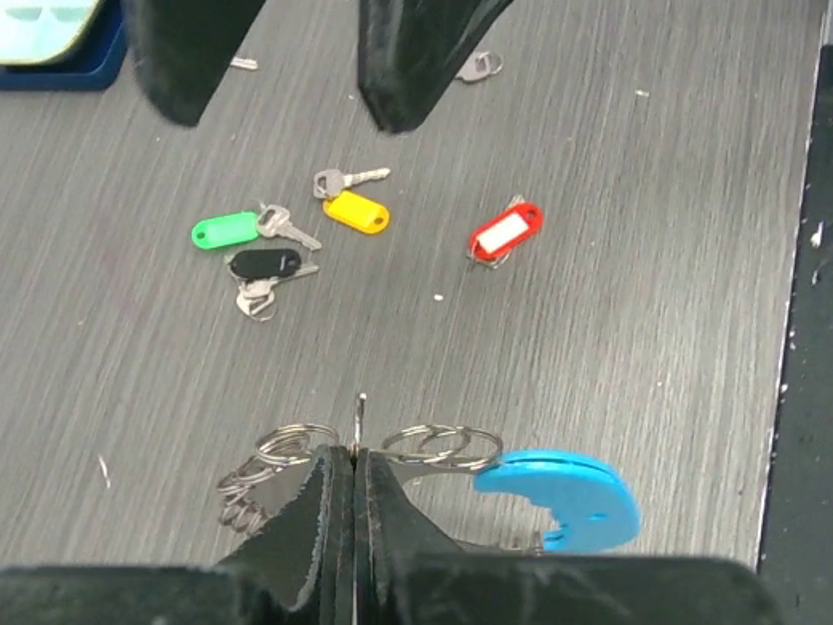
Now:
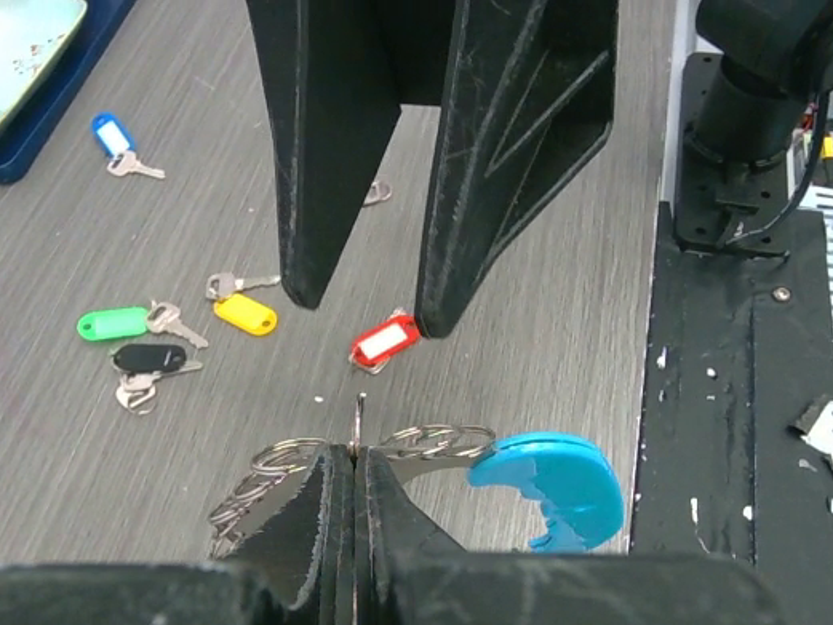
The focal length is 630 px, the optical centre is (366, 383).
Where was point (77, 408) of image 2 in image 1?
[201, 317]
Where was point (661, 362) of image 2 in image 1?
[815, 239]
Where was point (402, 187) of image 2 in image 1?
[514, 55]
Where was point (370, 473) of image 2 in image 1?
on the gripper
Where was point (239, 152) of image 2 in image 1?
[332, 31]
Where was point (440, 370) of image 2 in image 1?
[564, 260]
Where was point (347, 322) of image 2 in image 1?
[463, 213]
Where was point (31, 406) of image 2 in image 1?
[157, 317]
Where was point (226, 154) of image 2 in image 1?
[318, 34]
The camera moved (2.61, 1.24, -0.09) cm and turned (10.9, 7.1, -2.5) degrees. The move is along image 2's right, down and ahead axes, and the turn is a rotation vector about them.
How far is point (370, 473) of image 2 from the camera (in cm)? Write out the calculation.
Match in image 1: it moves with the camera, so can't triangulate
Depth by eye ≈ 12.1 cm
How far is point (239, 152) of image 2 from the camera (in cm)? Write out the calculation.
Match in image 1: (332, 31)
Lens distortion: small
Without the rotation = (332, 31) rotated by (-10.9, -7.1, 2.5) degrees = (271, 169)
Shift in x = 271 - 239 = 32 px
Pixels from centre = 271 - 366 = -95 px
Depth = (focal length * move right - pixels from centre * move ahead) / shift = (630 * 2.61 - (-95) * (-0.09)) / 32 = (1644.3 - 8.55) / 32 = 1635.75 / 32 = 51.1 cm
